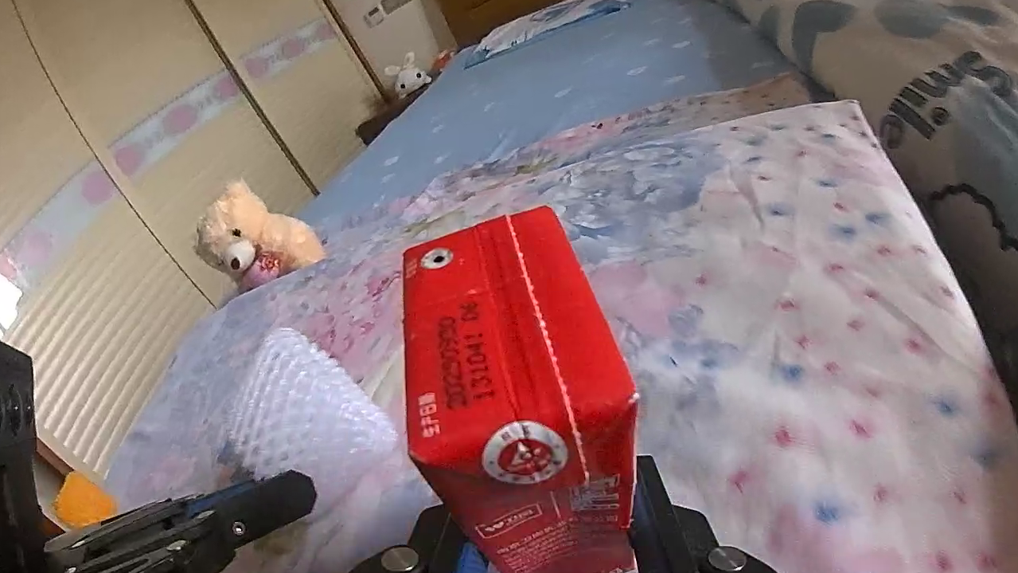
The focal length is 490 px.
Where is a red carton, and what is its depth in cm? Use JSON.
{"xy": [522, 396], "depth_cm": 6.7}
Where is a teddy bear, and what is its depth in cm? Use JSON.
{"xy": [257, 245], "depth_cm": 58.5}
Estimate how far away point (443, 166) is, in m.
0.835
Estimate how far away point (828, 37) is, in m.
0.414
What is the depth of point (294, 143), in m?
1.818
